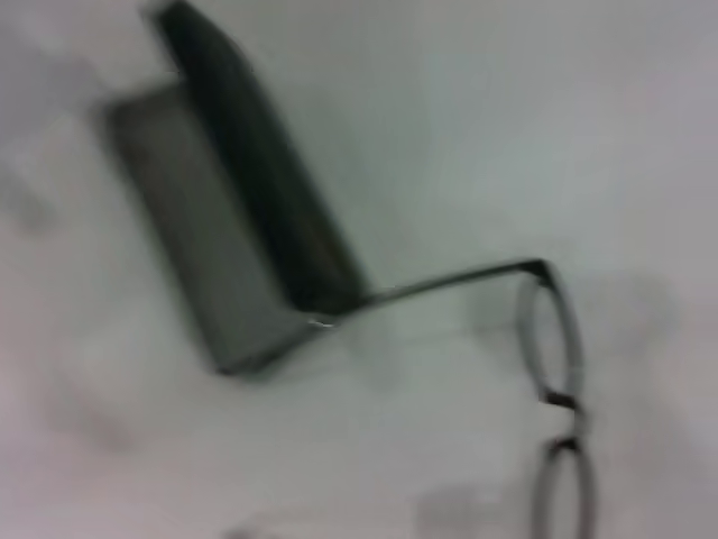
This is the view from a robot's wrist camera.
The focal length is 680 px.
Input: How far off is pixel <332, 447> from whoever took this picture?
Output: 353 mm.
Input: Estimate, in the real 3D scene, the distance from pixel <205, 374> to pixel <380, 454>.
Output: 103 mm.
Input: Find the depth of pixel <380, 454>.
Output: 352 mm.
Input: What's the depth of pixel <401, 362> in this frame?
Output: 365 mm.
